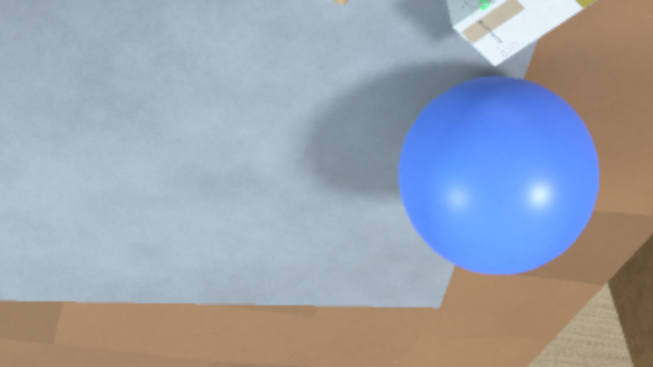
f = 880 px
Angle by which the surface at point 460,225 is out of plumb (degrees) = 54
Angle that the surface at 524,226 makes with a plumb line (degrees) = 69
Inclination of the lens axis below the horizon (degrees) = 41
